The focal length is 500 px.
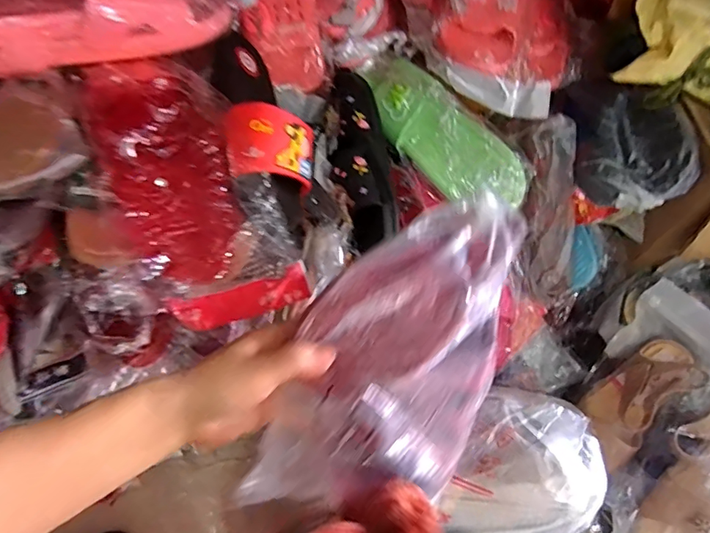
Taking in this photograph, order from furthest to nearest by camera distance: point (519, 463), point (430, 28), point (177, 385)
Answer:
1. point (430, 28)
2. point (519, 463)
3. point (177, 385)

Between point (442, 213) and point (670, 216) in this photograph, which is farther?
point (670, 216)

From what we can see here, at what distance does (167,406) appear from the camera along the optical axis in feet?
1.051

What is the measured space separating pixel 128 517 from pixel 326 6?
0.774 meters

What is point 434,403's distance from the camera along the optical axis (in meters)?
0.367

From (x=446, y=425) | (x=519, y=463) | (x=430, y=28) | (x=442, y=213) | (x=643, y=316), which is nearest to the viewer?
(x=446, y=425)

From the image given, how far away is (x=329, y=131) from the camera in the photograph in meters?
0.650

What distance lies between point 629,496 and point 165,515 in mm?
658

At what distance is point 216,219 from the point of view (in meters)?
0.434

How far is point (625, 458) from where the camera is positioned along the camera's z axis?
65.3 cm

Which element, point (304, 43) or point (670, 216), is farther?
point (670, 216)

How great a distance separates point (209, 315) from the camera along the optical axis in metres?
0.483

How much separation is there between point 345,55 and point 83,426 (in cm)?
56.5

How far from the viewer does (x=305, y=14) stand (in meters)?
0.620

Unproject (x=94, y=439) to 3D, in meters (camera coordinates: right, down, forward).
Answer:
(-0.159, 0.105, 0.303)

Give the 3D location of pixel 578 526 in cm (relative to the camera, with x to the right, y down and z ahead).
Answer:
(26.5, 30.8, 59.0)

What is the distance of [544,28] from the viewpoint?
2.290 feet

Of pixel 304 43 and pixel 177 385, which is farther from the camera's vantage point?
pixel 304 43

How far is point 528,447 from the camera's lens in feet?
1.924

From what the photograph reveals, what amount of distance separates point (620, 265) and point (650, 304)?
0.295 feet

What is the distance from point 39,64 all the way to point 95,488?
1.192ft

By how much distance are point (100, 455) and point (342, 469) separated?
0.154 metres

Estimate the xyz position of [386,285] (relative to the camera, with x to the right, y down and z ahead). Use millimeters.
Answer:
(24, 14, 368)
